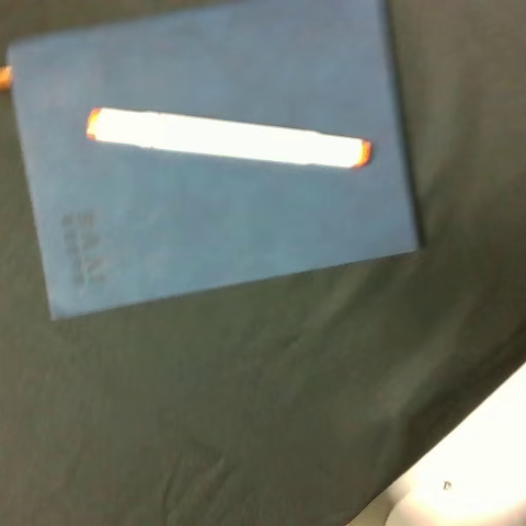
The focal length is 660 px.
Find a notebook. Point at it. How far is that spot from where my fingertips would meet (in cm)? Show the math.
Where the fingertips would meet: pixel (258, 428), depth ≈ 12.4 cm
Notebook: pixel (140, 221), depth ≈ 37.5 cm
Ahead = object depth - fingertip depth = 37.5 - 12.4 = 25.1 cm
Right of the fingertips ≈ -6.0 cm
Down from the fingertips ≈ -5.6 cm
Distance = √(ahead² + right² + down²) = √(25.1² + (-6.0)² + (-5.6)²) = 26.4 cm
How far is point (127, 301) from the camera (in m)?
0.378
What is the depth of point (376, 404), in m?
0.395
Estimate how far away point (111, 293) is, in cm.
37.7
